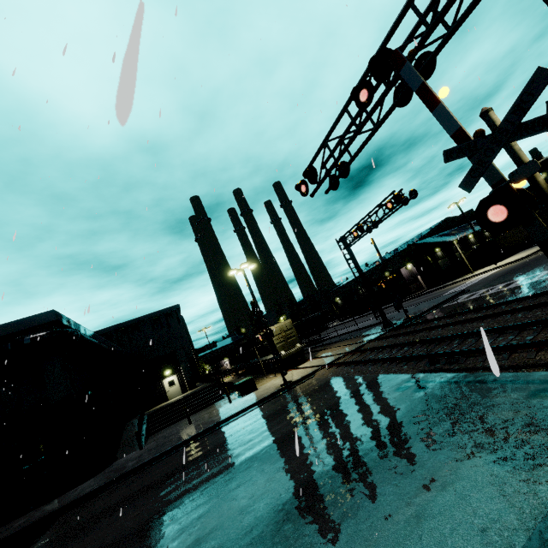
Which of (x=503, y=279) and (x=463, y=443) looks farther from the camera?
(x=503, y=279)

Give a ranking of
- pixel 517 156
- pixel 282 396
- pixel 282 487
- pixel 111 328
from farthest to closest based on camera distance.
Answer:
pixel 111 328 → pixel 282 396 → pixel 282 487 → pixel 517 156

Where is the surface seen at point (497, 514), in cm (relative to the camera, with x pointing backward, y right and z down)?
(-369, 300, 323)

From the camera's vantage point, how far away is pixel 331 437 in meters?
8.16

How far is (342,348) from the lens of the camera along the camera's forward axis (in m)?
22.7

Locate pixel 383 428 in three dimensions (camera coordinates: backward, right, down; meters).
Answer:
(-7.31, 2.91, 4.12)

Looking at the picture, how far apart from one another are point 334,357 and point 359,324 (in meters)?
19.3

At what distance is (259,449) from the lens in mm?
9688

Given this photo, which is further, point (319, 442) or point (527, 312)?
point (527, 312)

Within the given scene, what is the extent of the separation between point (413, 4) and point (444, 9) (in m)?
0.89

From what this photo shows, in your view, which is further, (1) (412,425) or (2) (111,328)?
(2) (111,328)

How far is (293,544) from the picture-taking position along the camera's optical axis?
473 cm

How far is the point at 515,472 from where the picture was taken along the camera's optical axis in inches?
165

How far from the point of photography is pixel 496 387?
22.5 feet

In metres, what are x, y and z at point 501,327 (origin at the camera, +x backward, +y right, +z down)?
(-10.05, 8.34, 1.96)

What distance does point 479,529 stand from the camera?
11.8 ft

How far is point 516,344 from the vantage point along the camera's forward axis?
25.9 ft

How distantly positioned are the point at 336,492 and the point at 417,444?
2018 mm

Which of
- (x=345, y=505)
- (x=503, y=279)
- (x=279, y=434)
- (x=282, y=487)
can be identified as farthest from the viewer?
(x=503, y=279)

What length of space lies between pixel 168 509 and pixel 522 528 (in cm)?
876

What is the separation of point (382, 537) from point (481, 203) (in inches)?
230

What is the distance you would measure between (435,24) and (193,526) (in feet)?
42.2

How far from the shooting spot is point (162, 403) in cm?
3102
